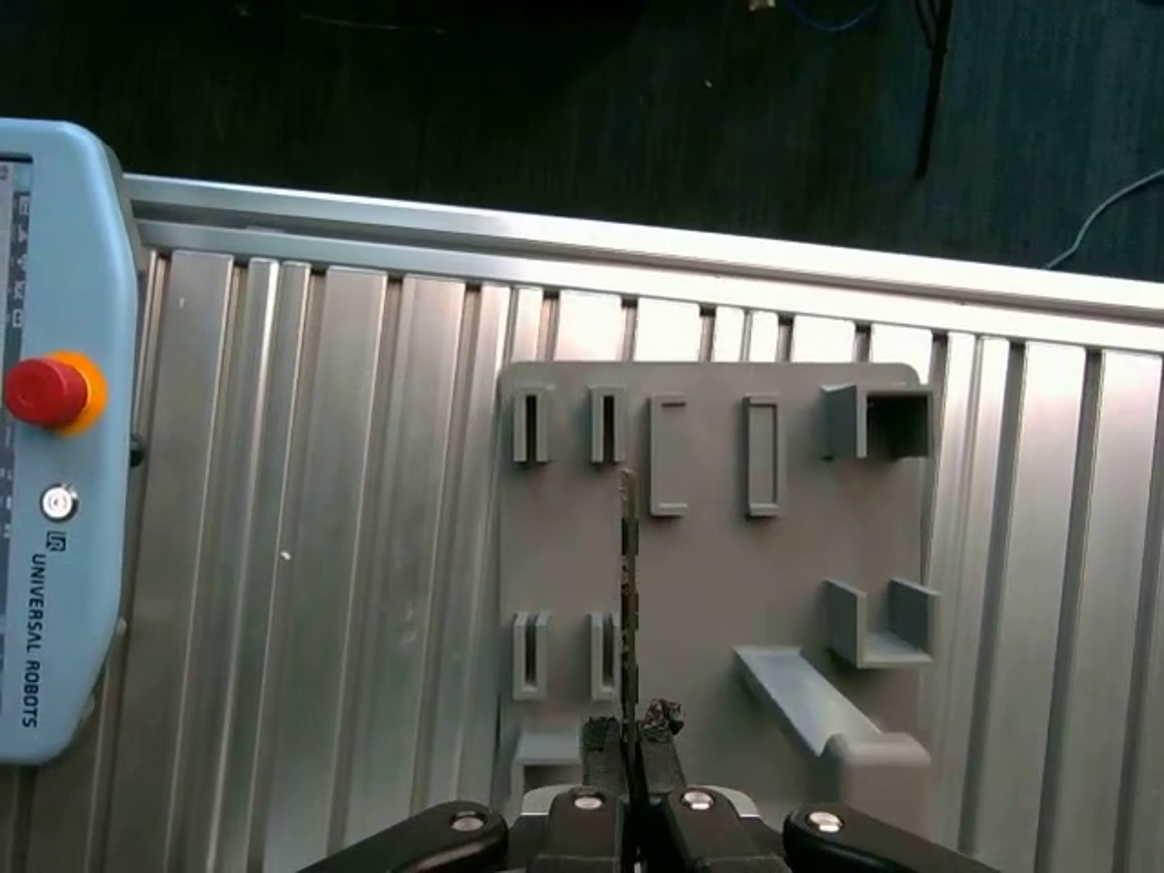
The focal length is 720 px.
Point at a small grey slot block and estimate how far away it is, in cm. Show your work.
Location: (903, 644)
Edge pixels: (826, 623), (935, 623)
Span in the image = 935 - 826 = 109 px
True span ≈ 4.8 cm
Distance from the camera = focal length * true span / span in the image = 720 * 4.8 / 109 = 31.7 cm
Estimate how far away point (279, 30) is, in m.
1.169
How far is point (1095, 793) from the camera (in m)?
0.360
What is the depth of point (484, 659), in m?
0.359
